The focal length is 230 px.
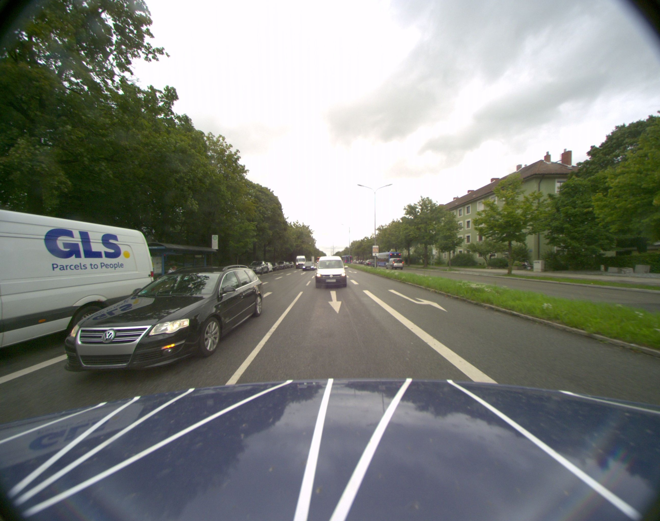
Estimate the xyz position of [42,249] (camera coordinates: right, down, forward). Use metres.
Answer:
(-5.45, -0.26, 4.37)

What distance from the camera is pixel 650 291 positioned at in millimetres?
11597

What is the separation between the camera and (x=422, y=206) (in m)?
38.9

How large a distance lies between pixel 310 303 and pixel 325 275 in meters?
3.64

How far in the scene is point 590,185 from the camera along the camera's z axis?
21.6 metres

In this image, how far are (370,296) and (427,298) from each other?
2.41 metres

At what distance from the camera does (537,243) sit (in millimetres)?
31342

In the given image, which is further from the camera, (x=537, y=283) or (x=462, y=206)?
(x=462, y=206)

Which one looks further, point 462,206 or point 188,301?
point 462,206

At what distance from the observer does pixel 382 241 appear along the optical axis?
201 feet

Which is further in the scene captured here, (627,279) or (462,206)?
(462,206)

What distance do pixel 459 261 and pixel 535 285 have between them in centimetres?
2819

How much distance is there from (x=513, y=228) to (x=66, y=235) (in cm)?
2650

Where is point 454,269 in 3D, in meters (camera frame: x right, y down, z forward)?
(18.88, 0.92, 35.47)

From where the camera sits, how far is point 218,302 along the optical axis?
4330mm

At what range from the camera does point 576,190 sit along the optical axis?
20.7 meters

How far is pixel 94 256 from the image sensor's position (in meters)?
5.32

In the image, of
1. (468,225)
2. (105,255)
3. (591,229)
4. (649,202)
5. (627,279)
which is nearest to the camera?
(105,255)

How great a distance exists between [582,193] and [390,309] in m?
25.2

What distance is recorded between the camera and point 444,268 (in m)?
38.4

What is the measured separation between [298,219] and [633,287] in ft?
202

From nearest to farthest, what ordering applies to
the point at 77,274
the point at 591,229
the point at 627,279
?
the point at 77,274, the point at 627,279, the point at 591,229

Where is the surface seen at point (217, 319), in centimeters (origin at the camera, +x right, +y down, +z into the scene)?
(-204, 101, 413)
